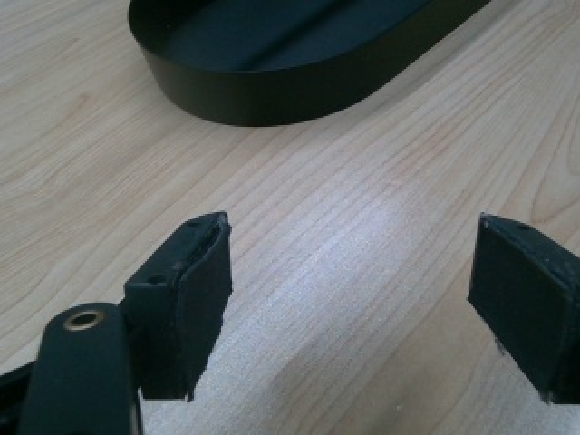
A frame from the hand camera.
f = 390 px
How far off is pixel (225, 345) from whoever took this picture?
approx. 133 mm
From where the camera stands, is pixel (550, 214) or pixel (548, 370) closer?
pixel (548, 370)
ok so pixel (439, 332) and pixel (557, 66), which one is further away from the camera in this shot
pixel (557, 66)
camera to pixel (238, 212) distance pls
approx. 164 mm
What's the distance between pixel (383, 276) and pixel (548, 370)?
approx. 71 mm
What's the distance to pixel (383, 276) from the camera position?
approx. 138 mm
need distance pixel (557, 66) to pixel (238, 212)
approx. 171 mm
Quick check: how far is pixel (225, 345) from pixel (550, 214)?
approx. 127 mm
